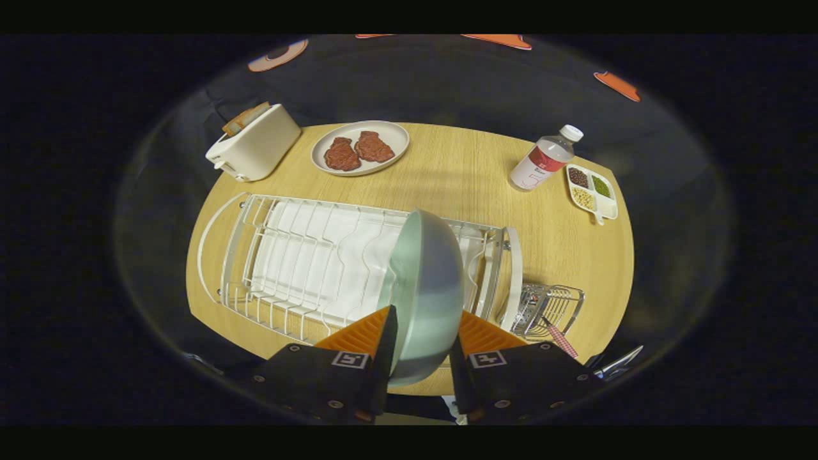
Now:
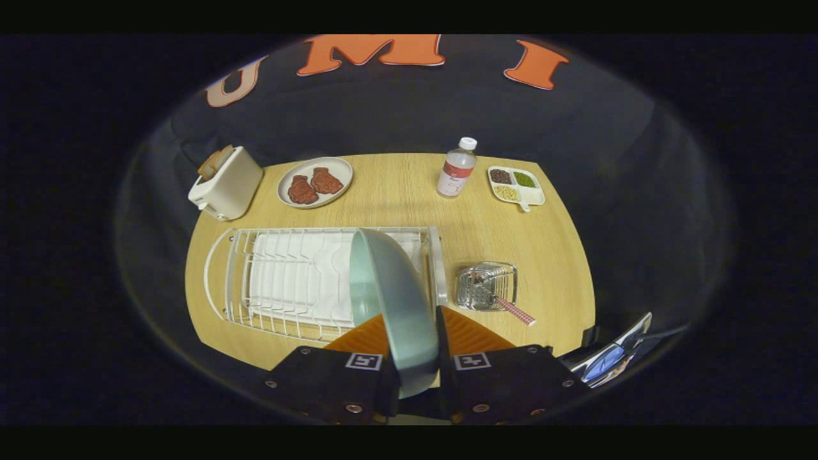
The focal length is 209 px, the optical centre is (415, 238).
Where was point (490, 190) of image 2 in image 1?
[566, 191]
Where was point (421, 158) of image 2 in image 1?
[493, 139]
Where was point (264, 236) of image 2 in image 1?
[283, 204]
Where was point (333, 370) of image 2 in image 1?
on the gripper
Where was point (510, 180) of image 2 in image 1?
[587, 184]
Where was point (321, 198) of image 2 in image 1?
[364, 166]
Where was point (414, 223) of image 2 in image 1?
[476, 214]
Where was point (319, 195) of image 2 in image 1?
[363, 162]
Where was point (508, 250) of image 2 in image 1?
[570, 265]
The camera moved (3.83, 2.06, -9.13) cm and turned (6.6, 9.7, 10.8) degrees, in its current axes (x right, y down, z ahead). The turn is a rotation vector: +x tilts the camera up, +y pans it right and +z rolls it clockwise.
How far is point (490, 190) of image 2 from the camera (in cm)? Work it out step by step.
Same point in image 1: (566, 191)
Lens distortion: too large to triangulate
Estimated depth ≈ 50.4 cm
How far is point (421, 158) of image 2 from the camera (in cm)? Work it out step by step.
Same point in image 1: (493, 139)
Lens distortion: too large to triangulate
Estimated depth ≈ 52.3 cm
